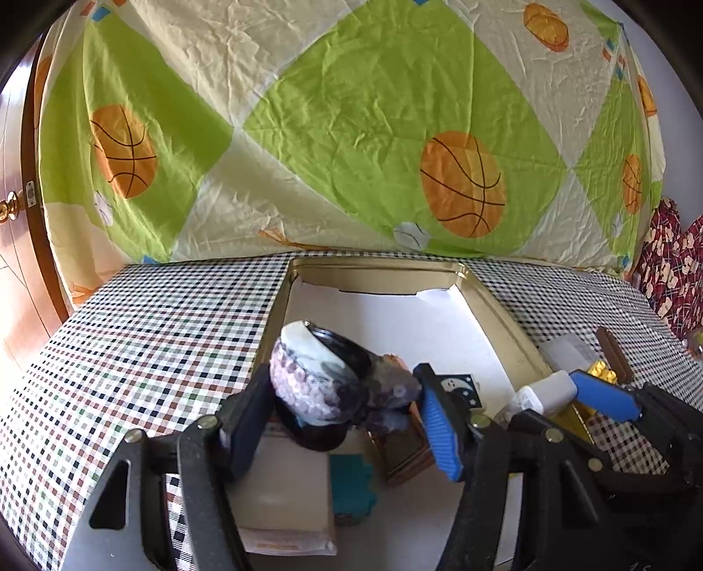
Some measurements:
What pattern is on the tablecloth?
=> small multicolored checks
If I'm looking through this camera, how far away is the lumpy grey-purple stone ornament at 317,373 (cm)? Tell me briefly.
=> The range from the camera to the lumpy grey-purple stone ornament at 317,373 is 8.7 centimetres.
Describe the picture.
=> Black gripper fingers hold a lumpy grey-purple object over a gold-rimmed tray of small items on a checked cloth, with a green and cream sheet hanging behind.
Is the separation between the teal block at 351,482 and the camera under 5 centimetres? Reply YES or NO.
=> NO
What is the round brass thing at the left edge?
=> a door knob
